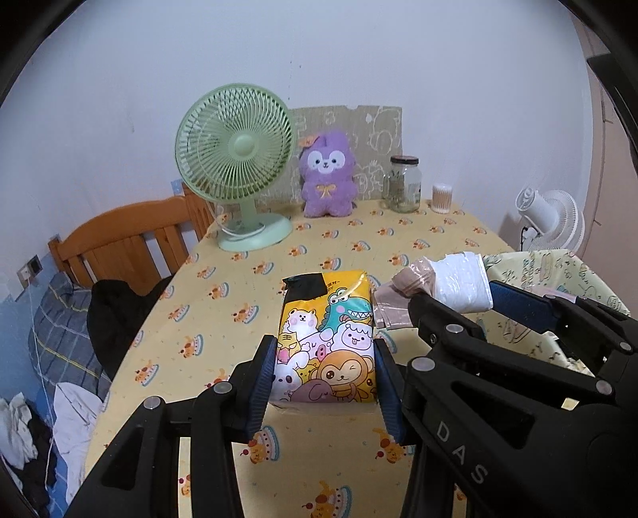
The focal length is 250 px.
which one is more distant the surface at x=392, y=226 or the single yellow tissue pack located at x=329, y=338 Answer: The surface at x=392, y=226
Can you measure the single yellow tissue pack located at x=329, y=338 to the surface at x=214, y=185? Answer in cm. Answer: 36.5 cm
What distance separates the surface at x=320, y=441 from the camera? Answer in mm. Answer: 182 mm
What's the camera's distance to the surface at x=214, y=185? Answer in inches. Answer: 14.4 in
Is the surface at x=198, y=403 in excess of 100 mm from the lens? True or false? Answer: False
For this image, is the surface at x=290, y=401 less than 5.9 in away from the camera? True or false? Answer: True
